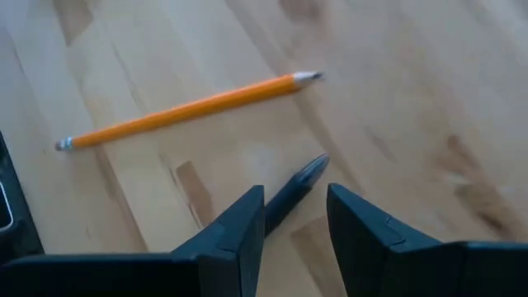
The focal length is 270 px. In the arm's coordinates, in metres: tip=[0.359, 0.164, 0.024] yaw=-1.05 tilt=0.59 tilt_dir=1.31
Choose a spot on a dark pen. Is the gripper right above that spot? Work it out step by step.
Dark pen: at (299, 185)
Where the gripper would land: (306, 191)
Offset right in the picture ≈ -0.003 m
Offset up in the picture ≈ 0.003 m
Picture right, in the arm's axes = (cos(yaw), sin(yaw)) = (cos(-1.05), sin(-1.05)) = (0.498, -0.867)
Picture up, in the arm's axes = (-sin(yaw), cos(yaw)) = (0.867, 0.498)
Move = offset right × picture right + offset up × picture up = -0.003 × (0.498, -0.867) + 0.003 × (0.867, 0.498) = (0.001, 0.004) m
New position = tip + move = (0.359, 0.164) + (0.001, 0.004) = (0.360, 0.168) m
Length of the move = √(0.001² + 0.004²) = 0.004 m
Lined up (within 0.02 m)? 0.004 < 0.02, so yes
